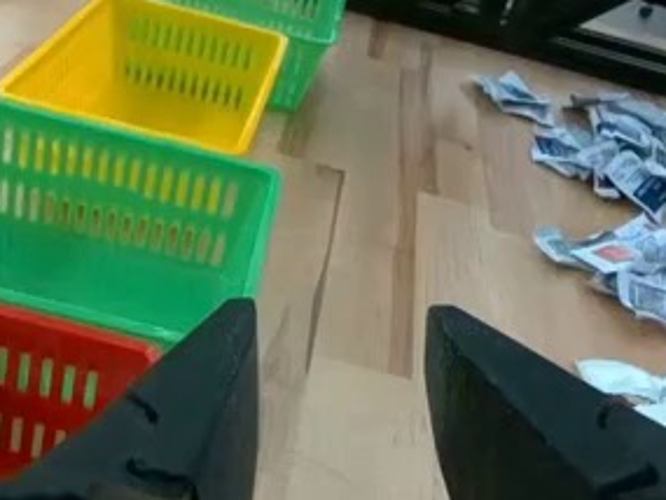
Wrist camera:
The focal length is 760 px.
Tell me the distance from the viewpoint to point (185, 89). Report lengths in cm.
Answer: Around 45.4 cm.
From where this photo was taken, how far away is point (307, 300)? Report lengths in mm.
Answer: Somewhere near 347 mm.
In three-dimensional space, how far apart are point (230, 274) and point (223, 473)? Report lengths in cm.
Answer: Somewhere around 25.3 cm.
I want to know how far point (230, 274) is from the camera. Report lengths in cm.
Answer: Looks like 32.4 cm.
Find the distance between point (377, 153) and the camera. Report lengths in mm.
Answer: I'd say 473 mm.
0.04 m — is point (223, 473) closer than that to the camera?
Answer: no
